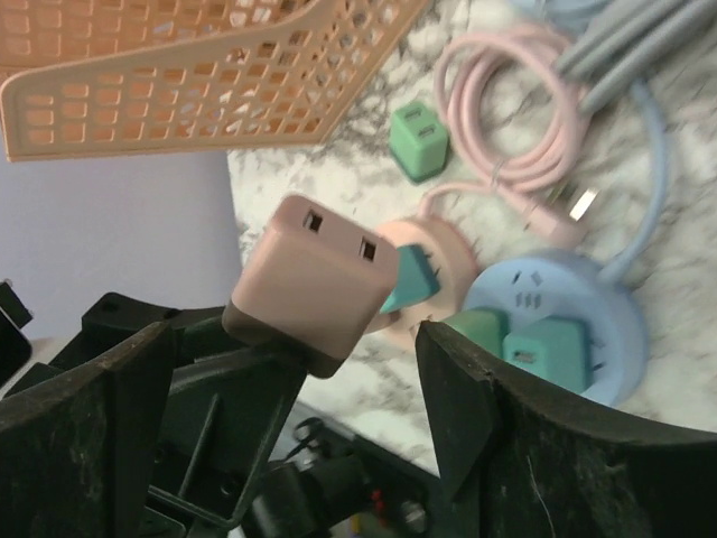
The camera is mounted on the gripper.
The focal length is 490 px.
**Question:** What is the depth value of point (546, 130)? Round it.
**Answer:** 31 cm from the camera.

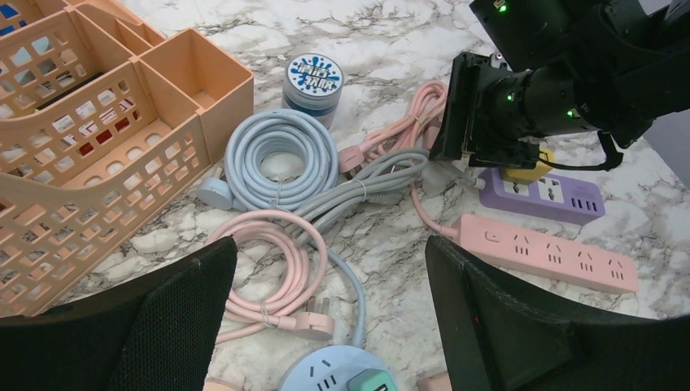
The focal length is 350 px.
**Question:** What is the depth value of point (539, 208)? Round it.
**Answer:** 44 cm from the camera.

